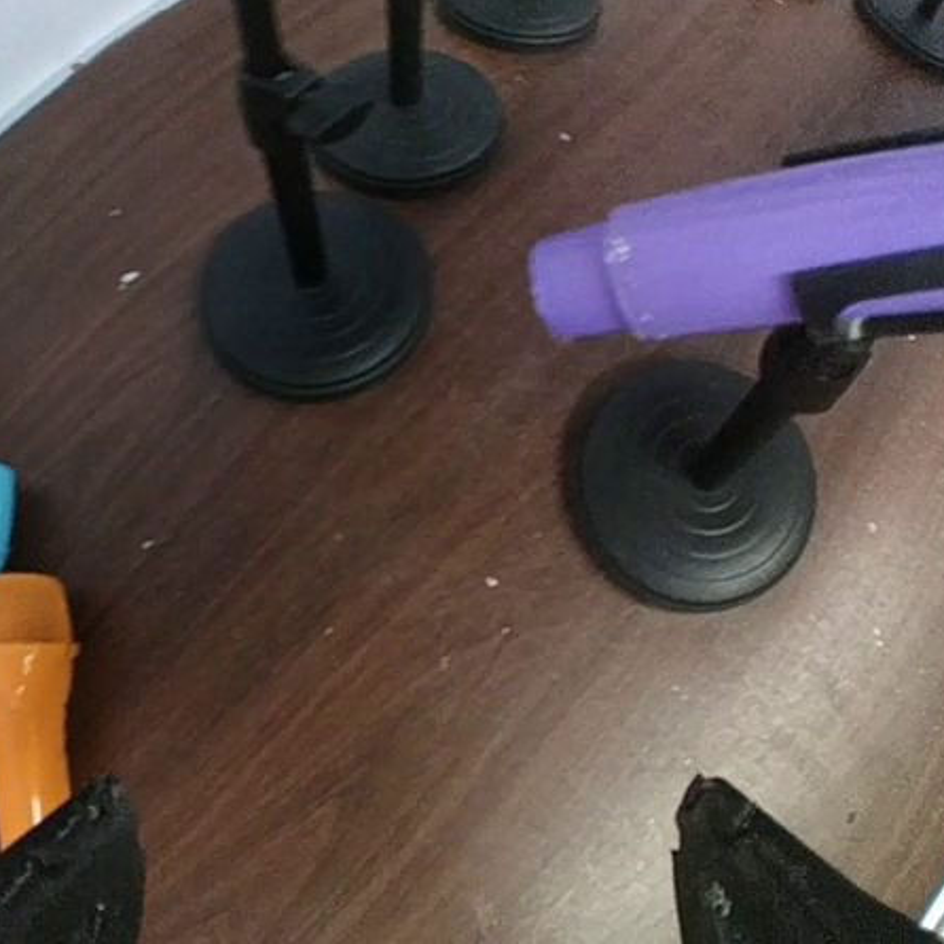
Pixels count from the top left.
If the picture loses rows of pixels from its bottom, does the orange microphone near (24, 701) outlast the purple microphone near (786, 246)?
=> no
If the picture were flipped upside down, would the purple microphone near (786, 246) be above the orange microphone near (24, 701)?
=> no
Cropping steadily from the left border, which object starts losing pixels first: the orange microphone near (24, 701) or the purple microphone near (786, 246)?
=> the orange microphone
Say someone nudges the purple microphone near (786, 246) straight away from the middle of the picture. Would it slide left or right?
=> right
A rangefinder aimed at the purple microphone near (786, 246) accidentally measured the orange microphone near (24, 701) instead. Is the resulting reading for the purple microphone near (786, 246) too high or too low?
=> too high
